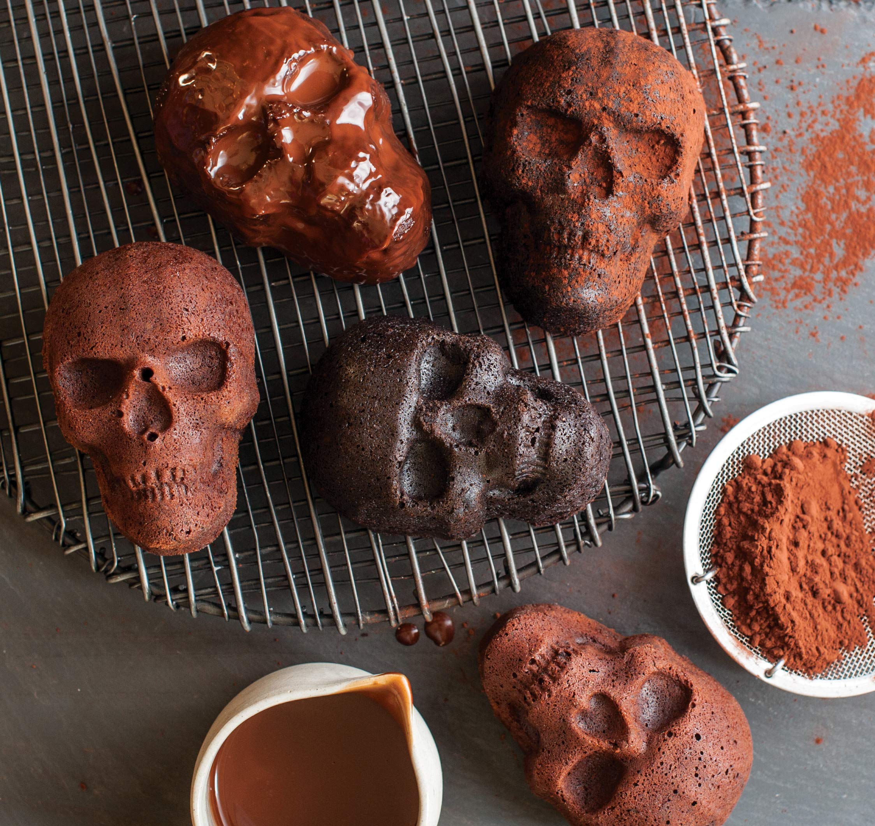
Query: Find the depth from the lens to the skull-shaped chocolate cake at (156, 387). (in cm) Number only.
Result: 31.8
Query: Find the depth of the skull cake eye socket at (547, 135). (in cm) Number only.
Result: 35.1
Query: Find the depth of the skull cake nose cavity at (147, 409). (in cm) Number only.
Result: 32.1
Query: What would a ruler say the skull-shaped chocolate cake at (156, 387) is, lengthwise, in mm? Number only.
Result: 98
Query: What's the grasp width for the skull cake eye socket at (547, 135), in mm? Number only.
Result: 23
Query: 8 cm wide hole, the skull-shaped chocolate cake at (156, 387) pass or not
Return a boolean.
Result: true
